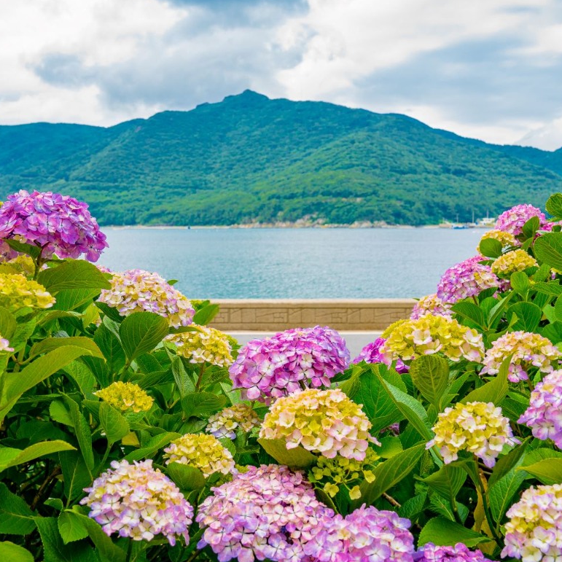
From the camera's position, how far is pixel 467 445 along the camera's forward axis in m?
0.97

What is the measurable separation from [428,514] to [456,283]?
132 cm

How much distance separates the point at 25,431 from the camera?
3.98 feet

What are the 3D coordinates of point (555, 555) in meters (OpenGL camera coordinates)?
(0.38, -0.38, -0.83)

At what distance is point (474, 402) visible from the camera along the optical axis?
3.36 feet

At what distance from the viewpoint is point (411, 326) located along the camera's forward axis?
4.46 feet

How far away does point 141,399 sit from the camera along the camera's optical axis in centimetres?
123

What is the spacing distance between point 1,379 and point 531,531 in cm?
90

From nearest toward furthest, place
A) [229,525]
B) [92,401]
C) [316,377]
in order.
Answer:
[229,525]
[92,401]
[316,377]

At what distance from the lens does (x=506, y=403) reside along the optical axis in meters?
1.28

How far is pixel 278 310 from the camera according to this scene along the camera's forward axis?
6.44m

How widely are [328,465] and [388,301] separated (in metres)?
5.56

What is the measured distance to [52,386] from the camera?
141 cm

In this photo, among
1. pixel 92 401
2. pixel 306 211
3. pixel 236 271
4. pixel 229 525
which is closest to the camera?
pixel 229 525

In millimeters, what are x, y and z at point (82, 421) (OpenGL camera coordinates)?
(-373, -264, -1119)

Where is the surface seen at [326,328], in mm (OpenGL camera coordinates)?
(110, -115, -1448)

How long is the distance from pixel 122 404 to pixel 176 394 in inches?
16.0

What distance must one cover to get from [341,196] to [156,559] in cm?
7636

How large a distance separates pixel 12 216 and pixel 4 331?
18.0 inches

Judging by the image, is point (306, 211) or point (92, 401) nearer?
point (92, 401)

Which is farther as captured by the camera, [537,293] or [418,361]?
[537,293]

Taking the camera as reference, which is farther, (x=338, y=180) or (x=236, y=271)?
(x=338, y=180)

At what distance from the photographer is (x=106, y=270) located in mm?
2068
